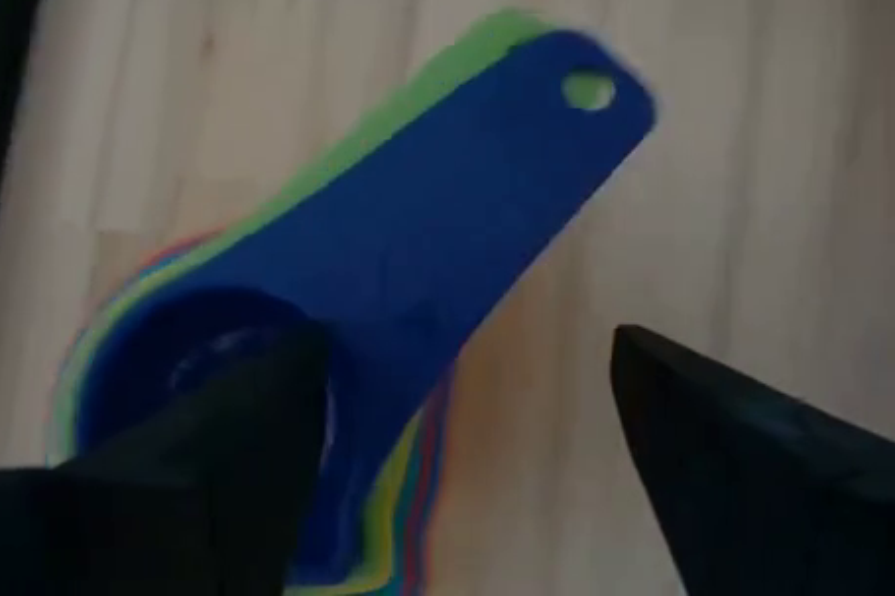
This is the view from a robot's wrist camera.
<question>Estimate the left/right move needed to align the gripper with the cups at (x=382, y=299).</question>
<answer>1.7 centimeters to the left.</answer>
